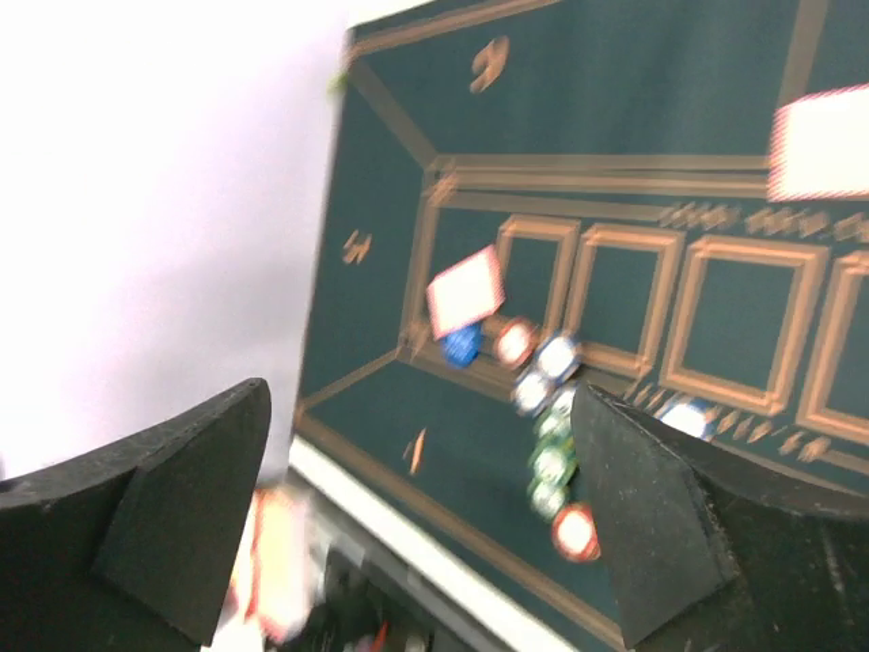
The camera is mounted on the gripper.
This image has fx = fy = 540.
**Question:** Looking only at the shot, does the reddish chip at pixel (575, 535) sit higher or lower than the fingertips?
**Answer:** Lower.

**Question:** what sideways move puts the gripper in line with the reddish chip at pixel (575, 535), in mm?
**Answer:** Right: 120 millimeters.

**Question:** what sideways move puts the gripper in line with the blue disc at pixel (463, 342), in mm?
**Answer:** Right: 36 millimeters.

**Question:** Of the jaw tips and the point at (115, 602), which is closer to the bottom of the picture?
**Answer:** The point at (115, 602).

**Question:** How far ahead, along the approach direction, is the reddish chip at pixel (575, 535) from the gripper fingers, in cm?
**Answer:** About 6.7 centimeters.

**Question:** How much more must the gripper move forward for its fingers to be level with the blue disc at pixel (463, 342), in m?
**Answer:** About 0.259 meters.

